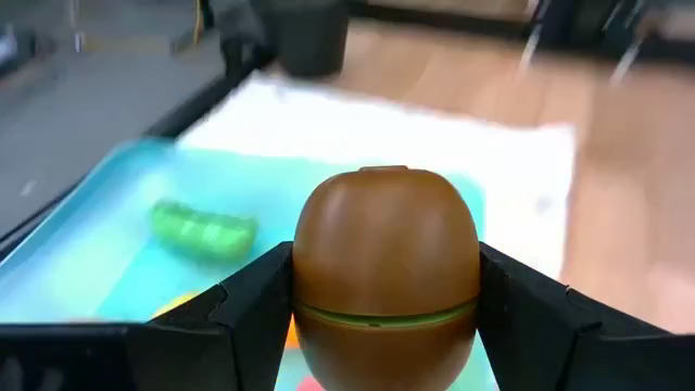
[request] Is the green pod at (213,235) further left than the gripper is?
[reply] Yep.
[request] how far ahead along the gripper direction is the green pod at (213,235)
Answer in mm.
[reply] 123
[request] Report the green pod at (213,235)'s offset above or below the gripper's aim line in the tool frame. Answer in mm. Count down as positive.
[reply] 51
